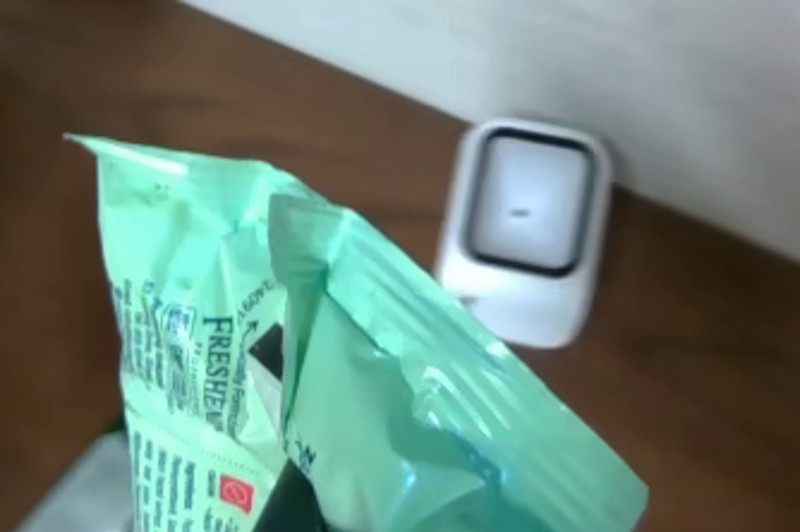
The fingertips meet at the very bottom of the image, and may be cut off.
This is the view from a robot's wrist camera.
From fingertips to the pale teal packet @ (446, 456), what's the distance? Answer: Approximately 2 centimeters.
